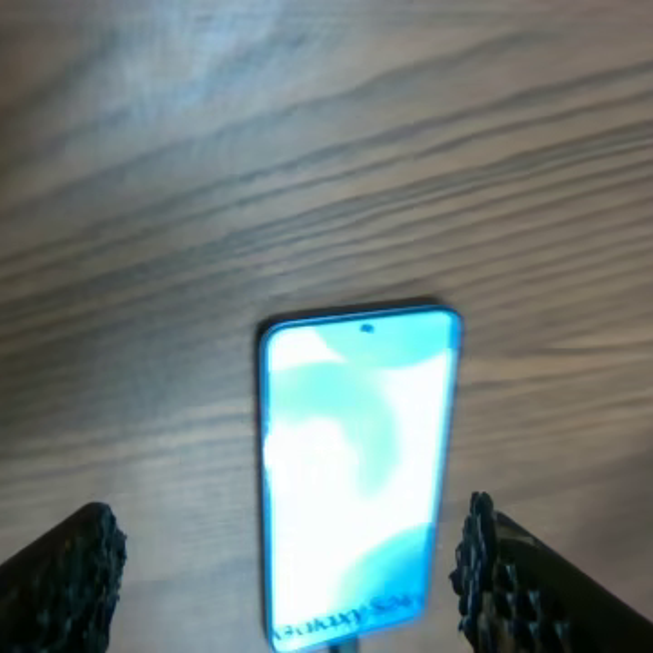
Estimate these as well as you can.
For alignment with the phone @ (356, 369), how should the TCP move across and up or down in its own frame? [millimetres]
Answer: Right by 21 mm and down by 33 mm
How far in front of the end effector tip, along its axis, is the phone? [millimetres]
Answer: 111 mm
